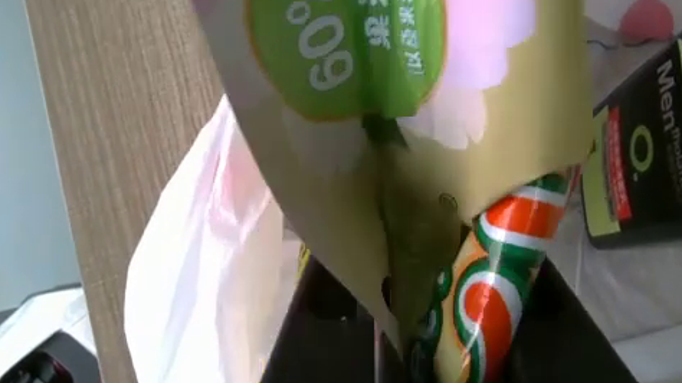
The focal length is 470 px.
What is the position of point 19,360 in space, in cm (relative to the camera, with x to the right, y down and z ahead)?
(-56.1, 29.7, 84.9)

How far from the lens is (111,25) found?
277mm

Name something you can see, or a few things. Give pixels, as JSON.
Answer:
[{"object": "packet", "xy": [389, 102]}]

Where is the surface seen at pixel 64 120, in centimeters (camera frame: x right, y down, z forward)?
(-15.5, -4.0, 27.3)

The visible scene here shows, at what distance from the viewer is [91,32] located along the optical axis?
0.915ft

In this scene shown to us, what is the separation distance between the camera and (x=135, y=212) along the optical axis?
25.8cm

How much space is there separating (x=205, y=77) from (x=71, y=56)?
0.09m

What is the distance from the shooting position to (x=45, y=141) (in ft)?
3.59

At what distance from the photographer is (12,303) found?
105.6 centimetres

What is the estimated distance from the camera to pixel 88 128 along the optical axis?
0.887 feet

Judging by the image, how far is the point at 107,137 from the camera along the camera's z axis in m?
0.27

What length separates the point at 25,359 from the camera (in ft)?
2.79

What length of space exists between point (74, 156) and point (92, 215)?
0.04m
